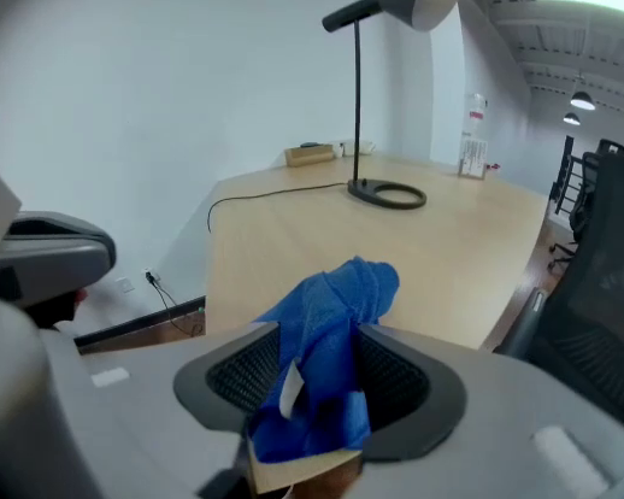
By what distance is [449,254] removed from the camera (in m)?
0.228

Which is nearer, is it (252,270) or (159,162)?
(252,270)

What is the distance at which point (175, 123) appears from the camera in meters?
0.609

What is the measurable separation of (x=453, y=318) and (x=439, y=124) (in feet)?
4.516

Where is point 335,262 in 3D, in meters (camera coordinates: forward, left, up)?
(0.253, -0.033, -0.018)

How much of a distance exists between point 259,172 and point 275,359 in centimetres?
87.4

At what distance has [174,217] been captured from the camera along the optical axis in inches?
32.21

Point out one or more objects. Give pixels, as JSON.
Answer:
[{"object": "little white label", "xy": [292, 388]}]

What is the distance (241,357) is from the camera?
0.073 metres

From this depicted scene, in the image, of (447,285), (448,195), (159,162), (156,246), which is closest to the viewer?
(447,285)

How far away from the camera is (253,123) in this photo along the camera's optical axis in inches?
29.68

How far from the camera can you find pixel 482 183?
45.2 centimetres

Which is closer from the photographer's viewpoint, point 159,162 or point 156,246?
point 159,162

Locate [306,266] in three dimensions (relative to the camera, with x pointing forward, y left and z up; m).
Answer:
(0.253, 0.008, -0.024)

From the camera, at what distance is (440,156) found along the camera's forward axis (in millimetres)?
1048

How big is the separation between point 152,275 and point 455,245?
1.370 metres

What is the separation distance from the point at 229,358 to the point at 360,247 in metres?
0.238

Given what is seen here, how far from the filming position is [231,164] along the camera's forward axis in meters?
0.816
